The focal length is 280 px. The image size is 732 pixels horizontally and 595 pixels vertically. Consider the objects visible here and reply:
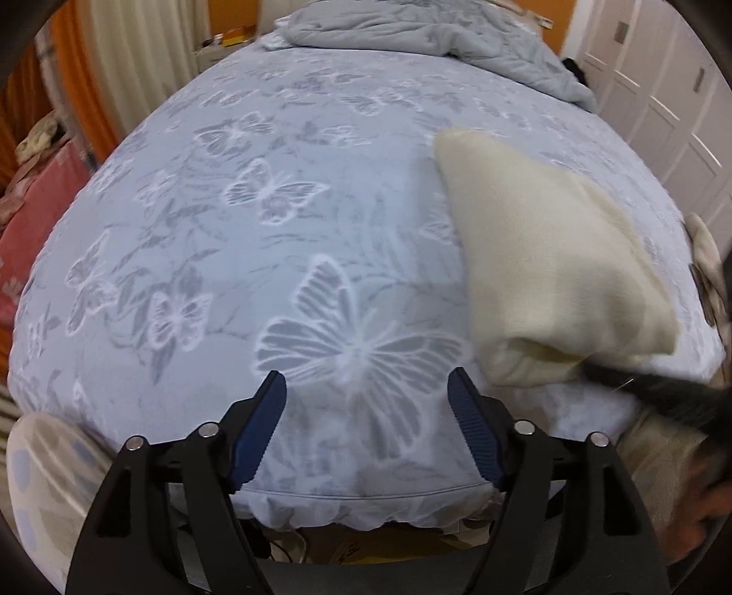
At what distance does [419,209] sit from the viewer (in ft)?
0.908

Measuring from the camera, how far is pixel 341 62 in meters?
0.579

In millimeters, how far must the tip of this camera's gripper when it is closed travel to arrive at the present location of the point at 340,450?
79

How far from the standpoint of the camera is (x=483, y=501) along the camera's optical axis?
0.162 metres

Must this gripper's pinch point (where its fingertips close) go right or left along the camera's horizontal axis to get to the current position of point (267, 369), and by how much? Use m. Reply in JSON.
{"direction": "left", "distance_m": 0.070}

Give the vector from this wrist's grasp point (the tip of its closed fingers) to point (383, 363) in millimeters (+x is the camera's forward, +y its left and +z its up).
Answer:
(68, -14, -13)

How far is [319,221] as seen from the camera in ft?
0.848

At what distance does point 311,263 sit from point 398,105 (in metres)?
0.376

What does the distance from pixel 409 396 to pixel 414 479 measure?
6.2 cm

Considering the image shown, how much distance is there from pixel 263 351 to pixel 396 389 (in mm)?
100

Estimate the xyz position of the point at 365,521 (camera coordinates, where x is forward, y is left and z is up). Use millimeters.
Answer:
(163, -1, -170)

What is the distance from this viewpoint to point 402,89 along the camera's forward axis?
469mm

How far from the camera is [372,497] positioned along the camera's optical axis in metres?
0.160

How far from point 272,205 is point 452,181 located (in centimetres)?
18.2

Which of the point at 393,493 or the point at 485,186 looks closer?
the point at 393,493

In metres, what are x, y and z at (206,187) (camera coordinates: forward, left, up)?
(0.277, 0.188, 0.130)

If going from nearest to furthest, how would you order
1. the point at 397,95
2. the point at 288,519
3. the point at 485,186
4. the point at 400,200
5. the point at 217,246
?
the point at 288,519 < the point at 485,186 < the point at 217,246 < the point at 400,200 < the point at 397,95

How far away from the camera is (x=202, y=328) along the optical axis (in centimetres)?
19.9

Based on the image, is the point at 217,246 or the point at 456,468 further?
the point at 217,246

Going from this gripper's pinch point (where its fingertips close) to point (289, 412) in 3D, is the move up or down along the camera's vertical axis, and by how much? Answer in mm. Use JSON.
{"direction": "down", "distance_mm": 44}

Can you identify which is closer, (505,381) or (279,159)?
(505,381)

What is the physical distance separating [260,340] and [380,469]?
0.128 metres

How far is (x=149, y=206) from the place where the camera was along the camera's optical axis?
0.853 ft

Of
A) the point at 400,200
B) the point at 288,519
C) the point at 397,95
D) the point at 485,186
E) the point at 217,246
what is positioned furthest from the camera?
the point at 397,95

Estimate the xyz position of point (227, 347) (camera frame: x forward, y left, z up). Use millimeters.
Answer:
(194, 104, -38)

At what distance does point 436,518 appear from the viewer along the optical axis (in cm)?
16.4

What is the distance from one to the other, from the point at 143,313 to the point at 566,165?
657mm
